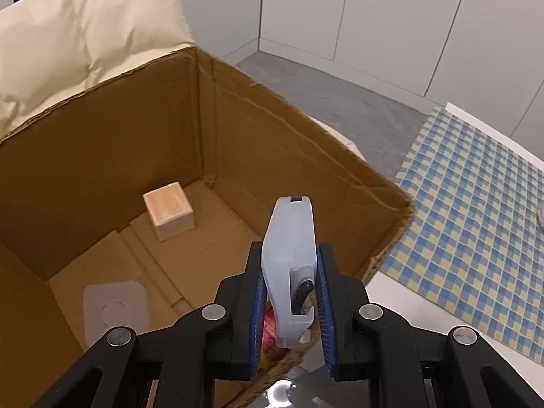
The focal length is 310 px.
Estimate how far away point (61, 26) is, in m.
0.332
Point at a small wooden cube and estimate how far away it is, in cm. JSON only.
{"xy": [169, 211], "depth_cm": 35.6}
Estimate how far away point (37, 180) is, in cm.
23.4
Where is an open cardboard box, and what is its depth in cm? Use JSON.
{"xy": [37, 237], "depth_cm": 26.2}
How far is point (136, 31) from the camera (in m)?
0.402
